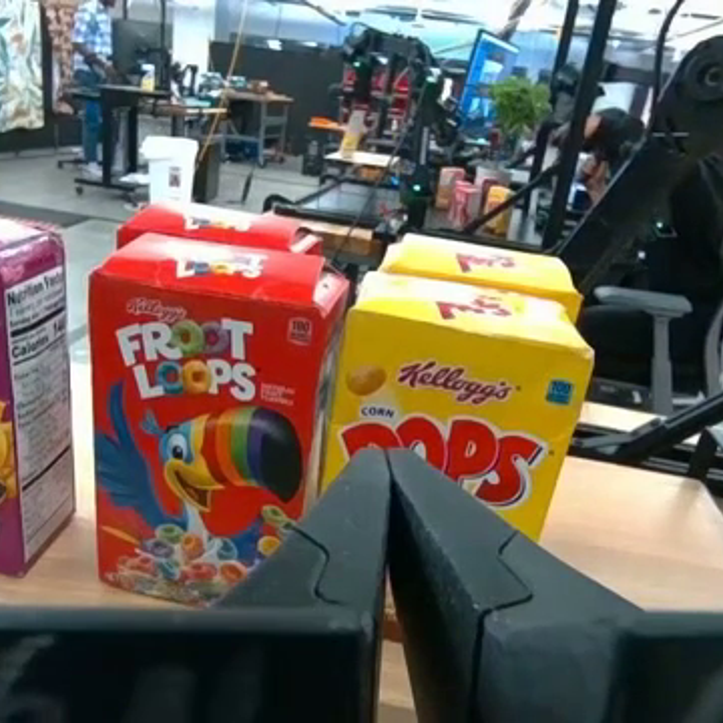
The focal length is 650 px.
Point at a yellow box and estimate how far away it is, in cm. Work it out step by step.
Location: (468, 392)
Endpoints: (340, 363), (572, 428)
Span in pixels = √((572 - 340)² + (428 - 363)²) = 241 px
Physical span ≈ 7.3 cm
Depth = focal length · physical span / span in pixels = 650 · 7.3 / 241 = 19.7 cm
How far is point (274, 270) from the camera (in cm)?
19.8
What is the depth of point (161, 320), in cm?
19.5
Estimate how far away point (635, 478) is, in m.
0.36
